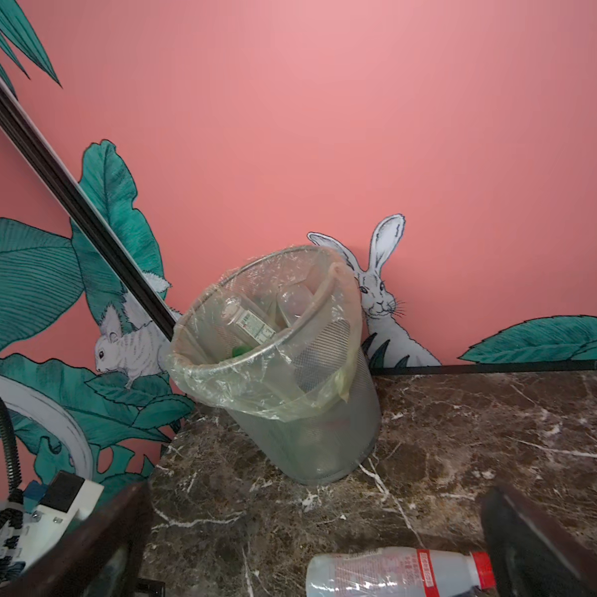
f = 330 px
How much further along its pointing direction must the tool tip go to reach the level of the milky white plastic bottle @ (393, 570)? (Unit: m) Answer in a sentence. The fingertips would draw even with the milky white plastic bottle @ (393, 570) after a forward move of 0.144 meters.
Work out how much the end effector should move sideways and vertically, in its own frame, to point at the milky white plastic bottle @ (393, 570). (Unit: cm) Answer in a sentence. Aligning the claw with the milky white plastic bottle @ (393, 570) in gripper coordinates takes 8.9 centimeters right and 31.7 centimeters down.
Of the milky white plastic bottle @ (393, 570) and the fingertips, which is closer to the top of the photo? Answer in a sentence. The fingertips are nearer the top of the photo than the milky white plastic bottle @ (393, 570).
